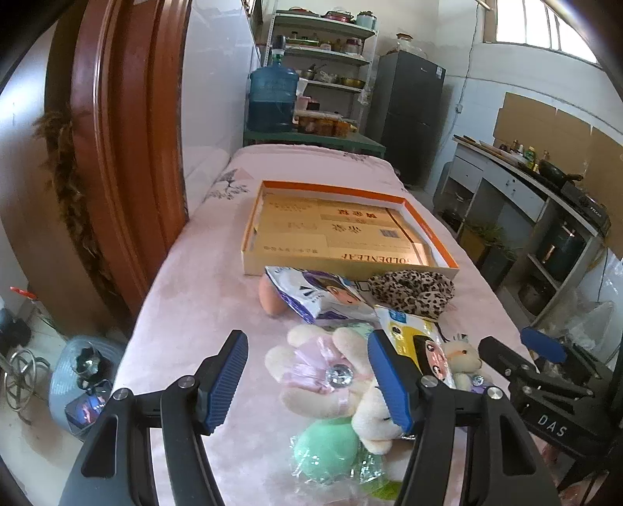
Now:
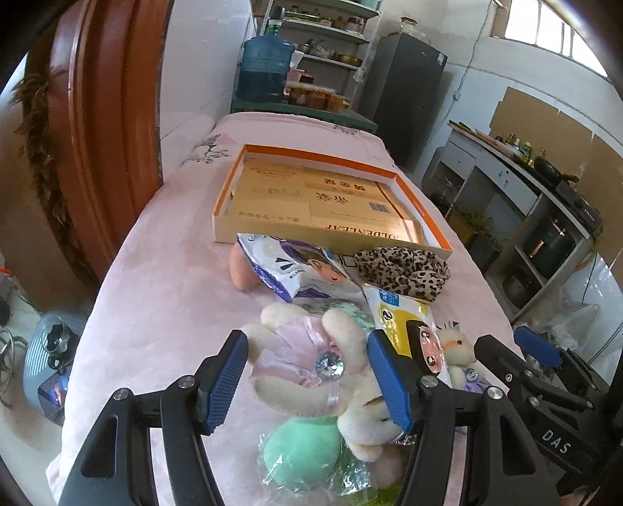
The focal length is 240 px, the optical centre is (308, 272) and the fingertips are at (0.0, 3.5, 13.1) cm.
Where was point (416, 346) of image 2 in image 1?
[422, 357]
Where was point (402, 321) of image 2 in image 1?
[410, 336]
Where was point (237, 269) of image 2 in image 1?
[266, 297]
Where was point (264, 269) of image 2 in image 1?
[291, 296]
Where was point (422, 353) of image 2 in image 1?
[428, 363]
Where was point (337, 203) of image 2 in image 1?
[351, 233]
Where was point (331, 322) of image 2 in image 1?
[339, 339]
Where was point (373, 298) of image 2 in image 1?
[383, 317]
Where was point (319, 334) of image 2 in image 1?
[330, 350]
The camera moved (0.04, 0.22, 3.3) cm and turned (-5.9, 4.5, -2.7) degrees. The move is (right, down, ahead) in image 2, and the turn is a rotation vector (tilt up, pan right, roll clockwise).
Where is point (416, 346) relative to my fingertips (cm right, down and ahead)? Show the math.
In image 1: (422, 357)
Lens distortion: too large to triangulate
Depth by eye ≈ 16.1 cm
Right of the camera ≈ 8.1 cm
Down from the camera ≈ 5.6 cm
Offset = (right, down, depth) - fingertips = (8.1, 5.6, 16.1) - (0.0, 3.5, 13.1) = (8.1, 2.1, 3.0) cm
Is that point where the fingertips would close? no
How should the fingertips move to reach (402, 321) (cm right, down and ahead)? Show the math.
In image 1: (410, 336)
Lens distortion: too large to triangulate
Depth by eye ≈ 17.1 cm
Right of the camera ≈ 7.2 cm
Down from the camera ≈ 3.8 cm
Offset = (right, down, depth) - fingertips = (7.2, 3.8, 17.1) - (0.0, 3.5, 13.1) = (7.2, 0.3, 4.0) cm
Is that point where the fingertips would close? no
